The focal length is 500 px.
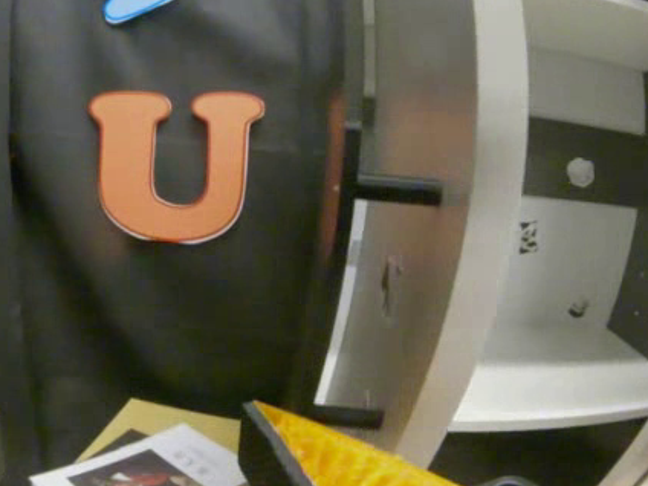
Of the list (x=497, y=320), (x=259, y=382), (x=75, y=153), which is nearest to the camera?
(x=497, y=320)

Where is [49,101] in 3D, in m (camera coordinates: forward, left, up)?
(0.748, 0.484, 0.297)

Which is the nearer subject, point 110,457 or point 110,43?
point 110,457

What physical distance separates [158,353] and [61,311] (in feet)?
0.72

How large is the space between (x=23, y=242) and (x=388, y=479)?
917 mm

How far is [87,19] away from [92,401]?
2.973 feet

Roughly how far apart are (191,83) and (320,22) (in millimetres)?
269

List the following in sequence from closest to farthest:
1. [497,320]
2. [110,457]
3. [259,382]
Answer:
[110,457], [497,320], [259,382]

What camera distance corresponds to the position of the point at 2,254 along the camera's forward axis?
0.74 metres

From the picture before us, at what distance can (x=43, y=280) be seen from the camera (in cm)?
83.3

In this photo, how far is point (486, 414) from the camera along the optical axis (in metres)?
0.43

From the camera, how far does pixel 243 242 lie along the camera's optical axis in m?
0.86

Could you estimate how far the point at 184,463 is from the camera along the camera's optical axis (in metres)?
0.59

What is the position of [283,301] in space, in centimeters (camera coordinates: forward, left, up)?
(90.5, 7.2, -12.3)

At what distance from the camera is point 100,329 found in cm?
87.7

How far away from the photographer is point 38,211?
79.6 cm

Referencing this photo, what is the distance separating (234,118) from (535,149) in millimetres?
495

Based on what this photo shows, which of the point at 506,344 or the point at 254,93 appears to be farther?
the point at 254,93

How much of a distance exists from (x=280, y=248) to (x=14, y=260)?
501 mm

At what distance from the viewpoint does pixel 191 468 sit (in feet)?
1.93

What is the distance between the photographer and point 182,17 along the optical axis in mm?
768

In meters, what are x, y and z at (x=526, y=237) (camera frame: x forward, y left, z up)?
(0.658, -0.296, 0.002)
